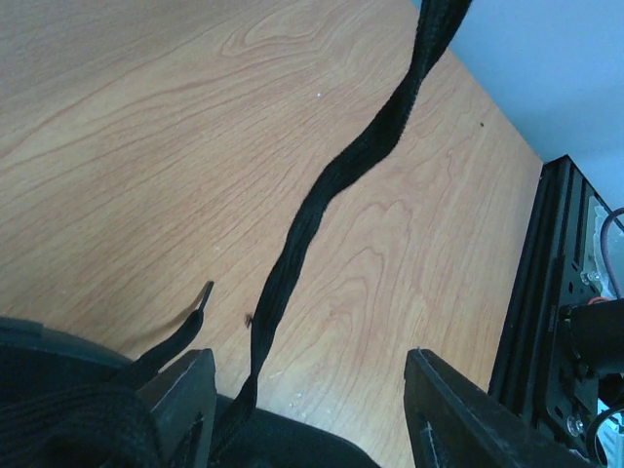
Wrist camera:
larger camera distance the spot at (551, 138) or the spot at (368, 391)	The spot at (551, 138)
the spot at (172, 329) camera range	186 millimeters
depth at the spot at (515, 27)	497 millimeters
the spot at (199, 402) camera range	83 millimeters
